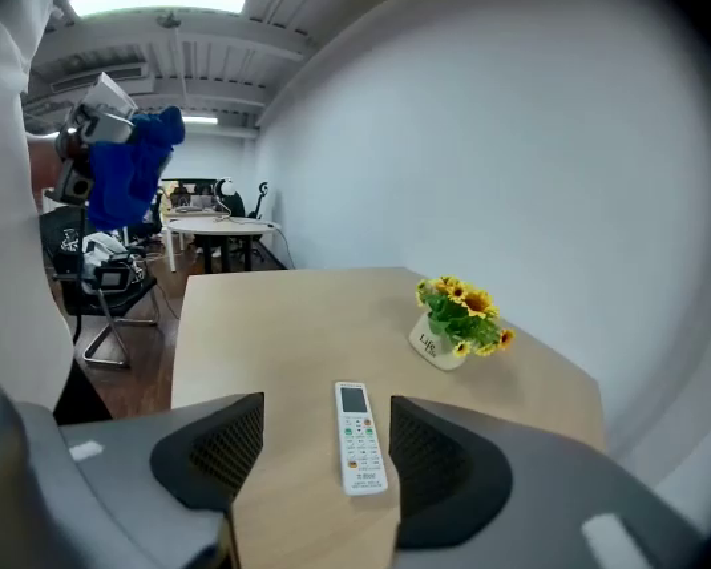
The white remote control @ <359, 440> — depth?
18.9 centimetres
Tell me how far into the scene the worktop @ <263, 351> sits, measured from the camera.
30.8 centimetres
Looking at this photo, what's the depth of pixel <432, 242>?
92.9 centimetres
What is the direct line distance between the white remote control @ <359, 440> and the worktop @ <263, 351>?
21.2 centimetres
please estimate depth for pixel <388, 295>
65.8 centimetres
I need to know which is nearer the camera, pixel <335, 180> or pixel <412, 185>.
Pixel <412, 185>
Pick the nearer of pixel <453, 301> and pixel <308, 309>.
Pixel <453, 301>
